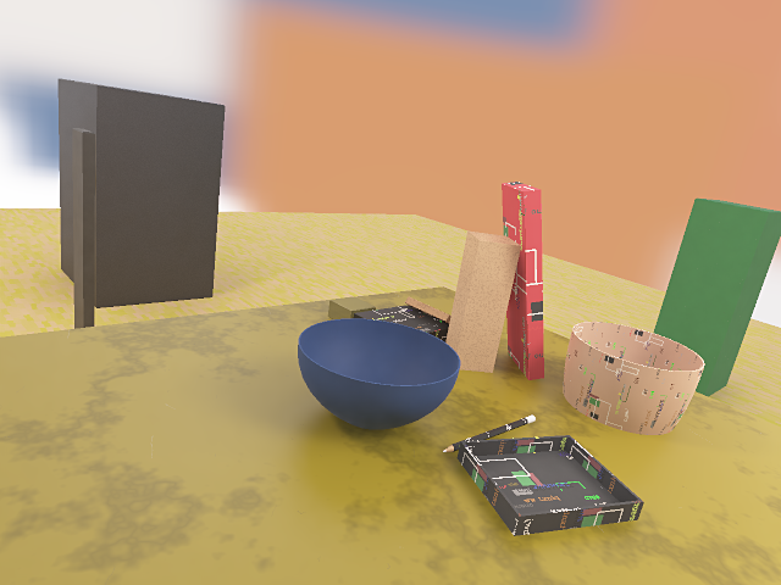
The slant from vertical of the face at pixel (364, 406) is 20°.
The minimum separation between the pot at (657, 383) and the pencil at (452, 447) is 8 centimeters.
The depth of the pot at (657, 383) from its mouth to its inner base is 8 centimeters.
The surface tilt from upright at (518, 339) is 15°.
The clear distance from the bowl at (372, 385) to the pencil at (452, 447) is 4 centimeters.
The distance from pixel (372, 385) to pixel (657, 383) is 33 centimeters.
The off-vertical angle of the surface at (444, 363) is 13°.
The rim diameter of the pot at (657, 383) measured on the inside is 15 centimeters.
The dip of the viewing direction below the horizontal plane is 16°.
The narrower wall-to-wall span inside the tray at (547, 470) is 10 centimeters.
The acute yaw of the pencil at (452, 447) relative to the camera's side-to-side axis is 40°.
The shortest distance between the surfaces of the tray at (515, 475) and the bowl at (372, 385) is 4 centimeters.
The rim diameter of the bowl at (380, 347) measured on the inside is 16 centimeters.
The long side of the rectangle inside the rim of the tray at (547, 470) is 12 centimeters.
